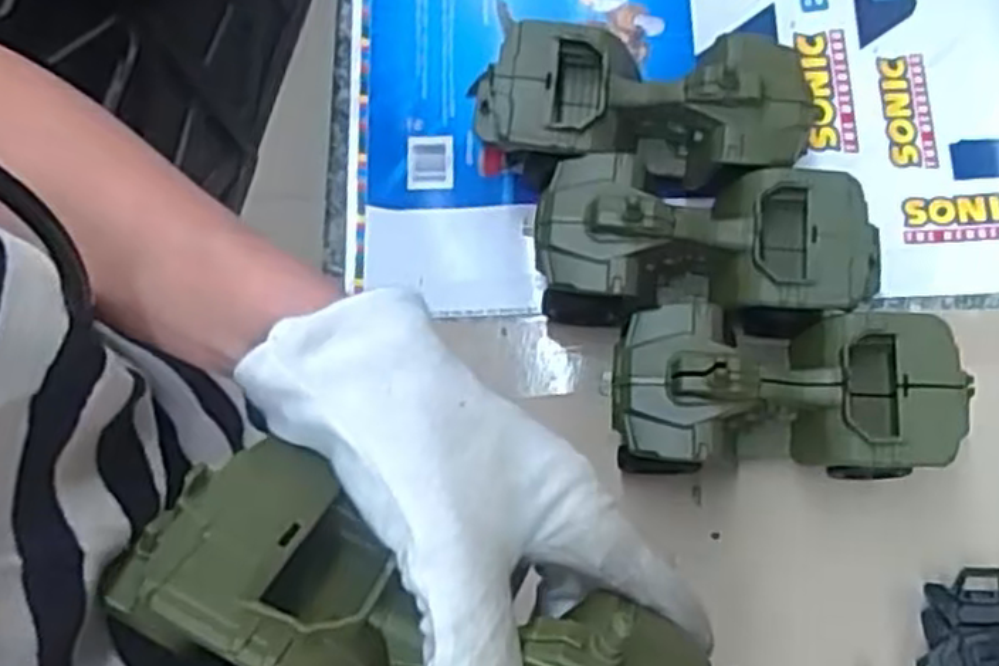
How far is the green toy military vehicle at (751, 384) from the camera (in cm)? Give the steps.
Opposite edges: (612, 384), (973, 394)
Real size ≈ 19.2 cm
Size in pixels = √((973 − 612)² + (394 − 384)²) = 361 px
Focal length ≈ 950 px
Distance from the camera = focal length × real size ÷ size in pixels = 950 × 19.2 ÷ 361 = 50.5 cm
